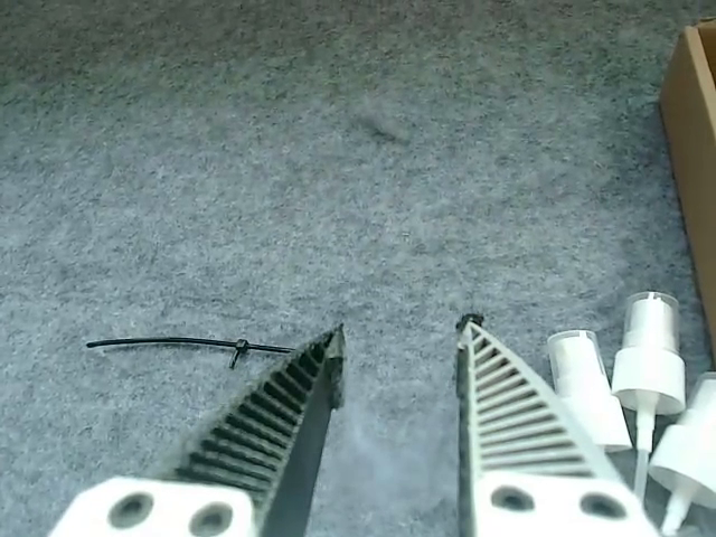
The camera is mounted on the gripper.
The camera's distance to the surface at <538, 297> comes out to 21.3 cm.
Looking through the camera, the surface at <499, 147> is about 25.6 cm away.
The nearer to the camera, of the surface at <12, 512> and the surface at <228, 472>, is the surface at <228, 472>.
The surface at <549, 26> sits 29.4 cm from the camera.
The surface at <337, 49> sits 31.6 cm from the camera.
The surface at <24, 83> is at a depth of 35.5 cm.
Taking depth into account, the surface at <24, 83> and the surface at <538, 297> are 37.1 cm apart.
